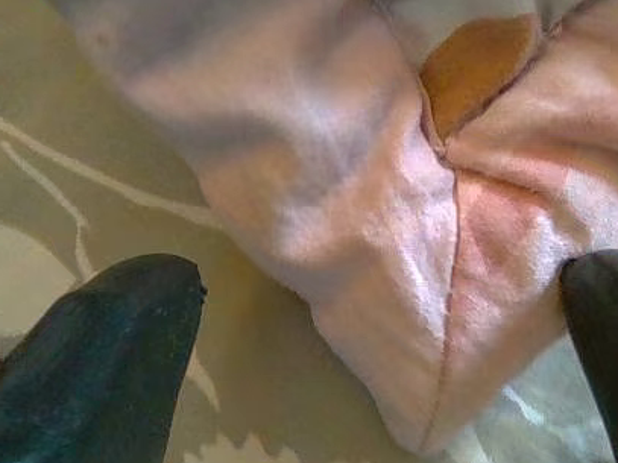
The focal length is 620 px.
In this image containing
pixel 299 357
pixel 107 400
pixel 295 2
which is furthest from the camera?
pixel 299 357

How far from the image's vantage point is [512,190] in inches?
3.96

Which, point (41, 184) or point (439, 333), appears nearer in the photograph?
point (439, 333)

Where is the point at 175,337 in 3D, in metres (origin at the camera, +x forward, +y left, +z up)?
(0.090, 0.020, -0.016)

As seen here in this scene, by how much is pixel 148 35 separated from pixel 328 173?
3.1 centimetres

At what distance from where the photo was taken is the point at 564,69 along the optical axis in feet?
0.315

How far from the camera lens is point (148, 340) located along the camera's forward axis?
77 mm

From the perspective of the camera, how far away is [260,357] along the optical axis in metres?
0.130

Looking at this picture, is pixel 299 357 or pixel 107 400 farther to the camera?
pixel 299 357

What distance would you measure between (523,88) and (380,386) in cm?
5.6

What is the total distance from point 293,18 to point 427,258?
4.2cm

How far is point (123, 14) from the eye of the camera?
8.0 cm

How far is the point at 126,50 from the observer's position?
3.26 inches

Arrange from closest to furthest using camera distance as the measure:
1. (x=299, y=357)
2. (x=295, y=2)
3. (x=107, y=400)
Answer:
(x=107, y=400)
(x=295, y=2)
(x=299, y=357)

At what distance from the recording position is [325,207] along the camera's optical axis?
3.77 inches

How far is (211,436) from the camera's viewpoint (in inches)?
5.43

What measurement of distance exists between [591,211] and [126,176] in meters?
0.097

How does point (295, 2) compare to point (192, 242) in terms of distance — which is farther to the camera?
point (192, 242)

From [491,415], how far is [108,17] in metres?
0.098

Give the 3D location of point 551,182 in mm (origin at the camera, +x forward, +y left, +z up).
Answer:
(98, -40, 8)

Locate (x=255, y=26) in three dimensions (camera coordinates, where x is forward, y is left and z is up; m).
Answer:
(0.084, 0.007, 0.027)

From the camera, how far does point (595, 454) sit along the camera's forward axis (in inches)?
4.63

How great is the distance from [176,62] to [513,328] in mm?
67
